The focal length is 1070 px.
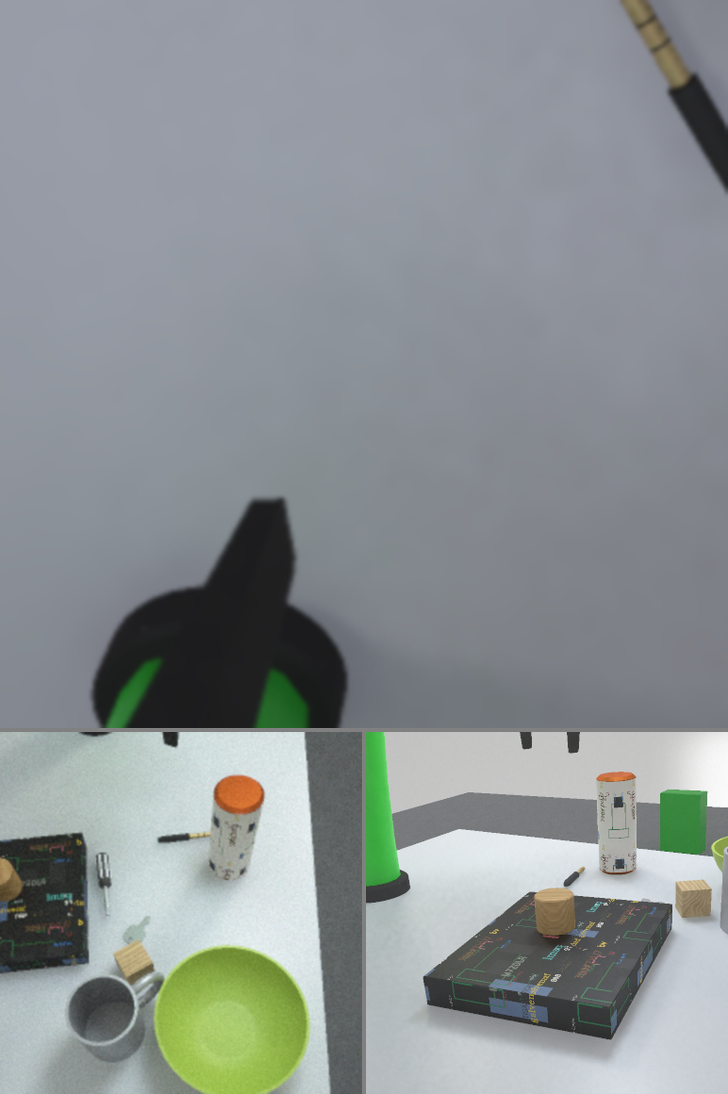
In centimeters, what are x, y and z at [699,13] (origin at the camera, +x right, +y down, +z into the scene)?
(9.0, -9.4, 27.4)

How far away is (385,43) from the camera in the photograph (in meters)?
0.29

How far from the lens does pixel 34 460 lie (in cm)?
38.4

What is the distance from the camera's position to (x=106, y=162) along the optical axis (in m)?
0.32

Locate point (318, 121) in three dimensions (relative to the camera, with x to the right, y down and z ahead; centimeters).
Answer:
(-1.2, -6.9, 30.6)

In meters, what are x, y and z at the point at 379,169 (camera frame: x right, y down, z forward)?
(0.005, -0.057, 0.311)

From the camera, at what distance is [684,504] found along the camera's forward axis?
14.18 inches

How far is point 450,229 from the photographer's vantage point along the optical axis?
0.32 meters

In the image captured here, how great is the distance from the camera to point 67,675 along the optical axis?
1.436 feet

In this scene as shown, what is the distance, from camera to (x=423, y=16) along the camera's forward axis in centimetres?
28.6

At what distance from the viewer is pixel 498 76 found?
29.2cm

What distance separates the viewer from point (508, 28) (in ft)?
0.93
